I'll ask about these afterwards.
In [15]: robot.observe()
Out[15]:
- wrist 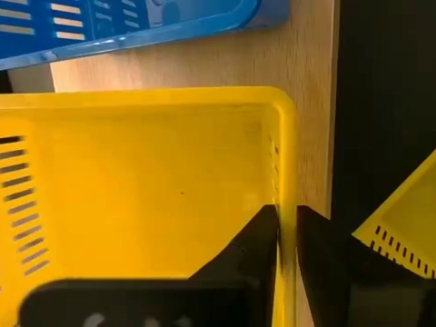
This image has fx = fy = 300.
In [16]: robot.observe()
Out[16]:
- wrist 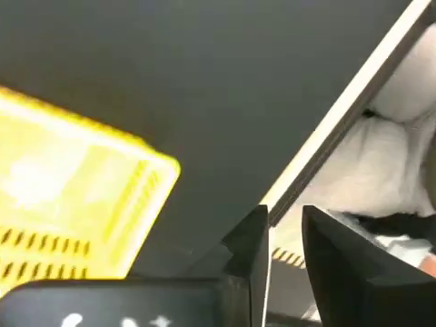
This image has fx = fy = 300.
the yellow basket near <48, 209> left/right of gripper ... left
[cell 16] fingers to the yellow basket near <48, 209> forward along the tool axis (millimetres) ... 96
